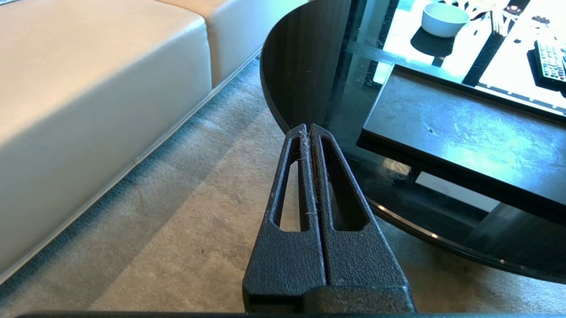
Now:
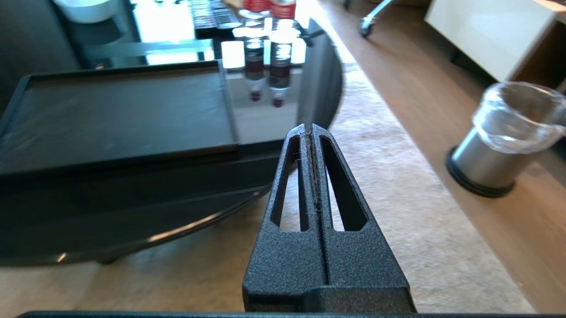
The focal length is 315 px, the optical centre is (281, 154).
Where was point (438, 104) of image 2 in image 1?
hidden
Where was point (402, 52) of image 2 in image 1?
hidden
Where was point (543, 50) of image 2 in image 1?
out of view
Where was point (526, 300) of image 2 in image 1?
out of view
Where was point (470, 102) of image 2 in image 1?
hidden
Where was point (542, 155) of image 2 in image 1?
out of view
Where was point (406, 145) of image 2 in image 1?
hidden
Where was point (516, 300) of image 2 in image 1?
out of view
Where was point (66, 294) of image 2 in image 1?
out of view
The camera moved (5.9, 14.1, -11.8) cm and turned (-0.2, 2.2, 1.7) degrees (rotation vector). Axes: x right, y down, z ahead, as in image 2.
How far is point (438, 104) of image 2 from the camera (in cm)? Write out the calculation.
Same point in image 1: hidden, so can't triangulate
Depth ≈ 138.5 cm
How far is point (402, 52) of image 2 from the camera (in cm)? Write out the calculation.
Same point in image 1: hidden, so can't triangulate
Depth ≈ 167.0 cm
